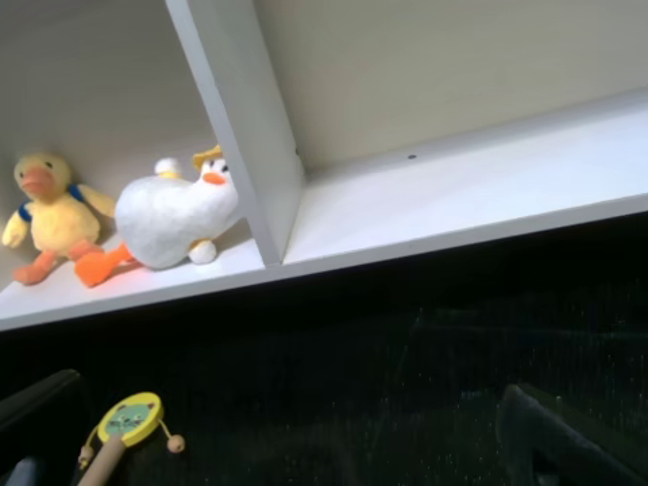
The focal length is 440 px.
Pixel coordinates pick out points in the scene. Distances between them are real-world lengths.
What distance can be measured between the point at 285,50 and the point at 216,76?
18.7 centimetres

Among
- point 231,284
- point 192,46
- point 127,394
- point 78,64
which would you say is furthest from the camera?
point 78,64

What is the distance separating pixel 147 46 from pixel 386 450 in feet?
1.308

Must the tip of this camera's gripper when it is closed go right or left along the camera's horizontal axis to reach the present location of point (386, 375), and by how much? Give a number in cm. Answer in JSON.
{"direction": "right", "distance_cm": 5.0}

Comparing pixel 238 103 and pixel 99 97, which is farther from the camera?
pixel 99 97

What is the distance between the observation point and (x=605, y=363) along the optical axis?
283 mm

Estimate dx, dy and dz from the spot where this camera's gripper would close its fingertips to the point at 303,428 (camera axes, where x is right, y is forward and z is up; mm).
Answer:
(-9, 197, -94)

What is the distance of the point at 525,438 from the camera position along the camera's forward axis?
9.0 cm

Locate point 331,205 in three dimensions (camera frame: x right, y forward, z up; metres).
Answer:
(0.006, 0.394, 0.033)

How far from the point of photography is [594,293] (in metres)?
0.339

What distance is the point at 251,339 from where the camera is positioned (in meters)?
0.395

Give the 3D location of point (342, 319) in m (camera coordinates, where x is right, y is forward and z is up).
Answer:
(0.015, 0.388, -0.067)

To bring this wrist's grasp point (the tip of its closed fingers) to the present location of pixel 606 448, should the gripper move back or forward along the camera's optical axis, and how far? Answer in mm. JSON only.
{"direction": "back", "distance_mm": 26}

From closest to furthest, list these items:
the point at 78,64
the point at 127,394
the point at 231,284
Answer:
the point at 231,284 < the point at 127,394 < the point at 78,64

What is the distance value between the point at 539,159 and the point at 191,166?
317 millimetres

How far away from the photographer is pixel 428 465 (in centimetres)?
25.2

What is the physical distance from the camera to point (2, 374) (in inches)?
17.97

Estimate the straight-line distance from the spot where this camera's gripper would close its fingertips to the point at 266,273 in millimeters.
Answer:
228

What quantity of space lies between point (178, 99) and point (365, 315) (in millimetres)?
277

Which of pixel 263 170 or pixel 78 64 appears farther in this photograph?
pixel 78 64

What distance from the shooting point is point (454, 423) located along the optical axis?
272 millimetres

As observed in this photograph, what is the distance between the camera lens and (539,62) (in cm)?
43.7

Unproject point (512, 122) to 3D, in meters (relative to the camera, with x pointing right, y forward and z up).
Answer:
(0.189, 0.458, 0.122)

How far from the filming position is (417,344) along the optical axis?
13.33 inches

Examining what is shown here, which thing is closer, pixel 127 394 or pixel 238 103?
pixel 238 103

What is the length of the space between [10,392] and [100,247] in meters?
0.172

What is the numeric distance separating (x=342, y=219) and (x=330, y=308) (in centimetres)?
9.1
